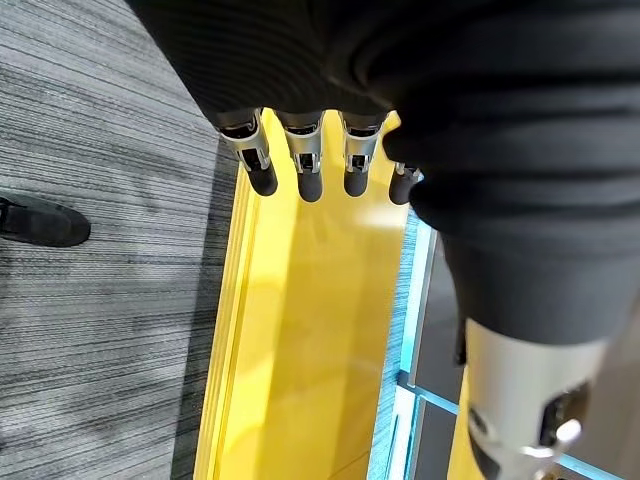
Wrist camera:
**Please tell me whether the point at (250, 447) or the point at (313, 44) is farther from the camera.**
The point at (250, 447) is the farther one.

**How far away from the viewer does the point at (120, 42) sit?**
Close to 48 cm.

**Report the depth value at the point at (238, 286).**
It's about 44 cm away.

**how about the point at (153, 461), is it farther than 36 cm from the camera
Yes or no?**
Yes

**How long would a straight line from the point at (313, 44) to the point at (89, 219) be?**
My estimate is 55 cm.

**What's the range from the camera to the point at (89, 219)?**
Roughly 48 cm from the viewpoint.

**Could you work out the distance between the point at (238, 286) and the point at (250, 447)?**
26 cm

